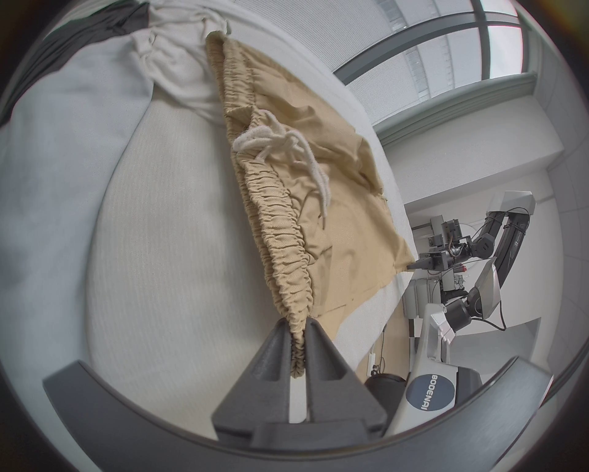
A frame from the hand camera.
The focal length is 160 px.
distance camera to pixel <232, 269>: 4.2 in
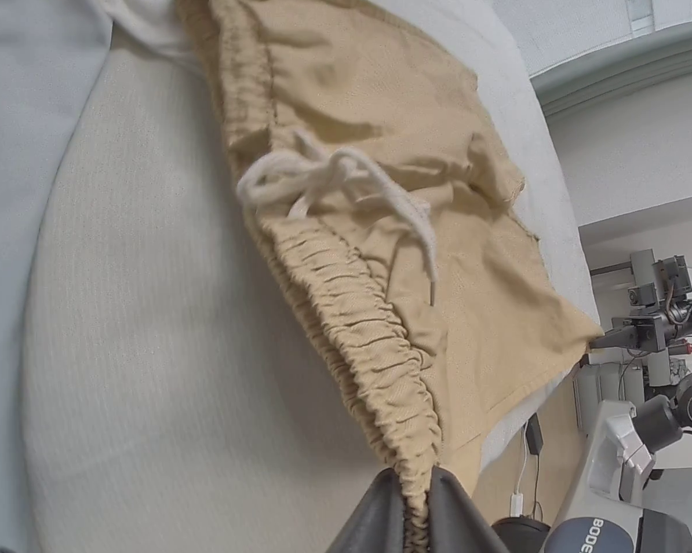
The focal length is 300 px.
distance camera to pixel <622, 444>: 10.7 in
